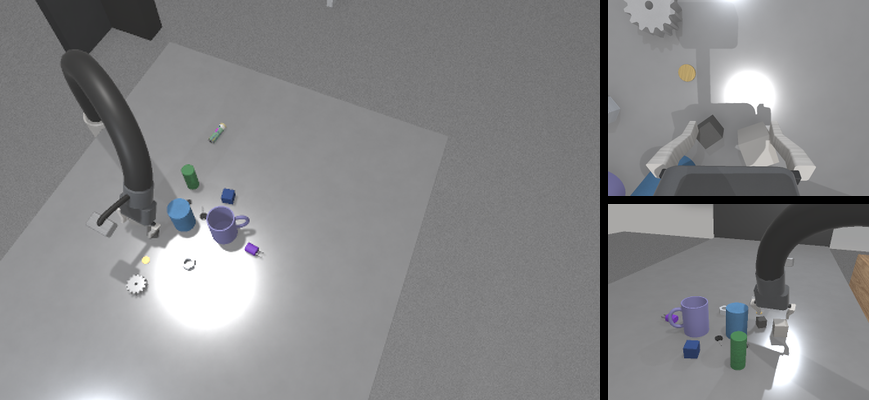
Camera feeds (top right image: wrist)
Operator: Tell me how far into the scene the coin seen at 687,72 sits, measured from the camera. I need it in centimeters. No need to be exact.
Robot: 16 centimeters
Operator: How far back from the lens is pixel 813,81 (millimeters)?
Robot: 170 millimeters
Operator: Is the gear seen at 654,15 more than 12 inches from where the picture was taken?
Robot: no
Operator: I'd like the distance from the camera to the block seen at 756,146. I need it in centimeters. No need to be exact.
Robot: 14 centimeters
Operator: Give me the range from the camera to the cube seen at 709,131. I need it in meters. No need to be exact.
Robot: 0.15 meters
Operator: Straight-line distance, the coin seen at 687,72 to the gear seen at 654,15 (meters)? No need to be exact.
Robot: 0.06 meters
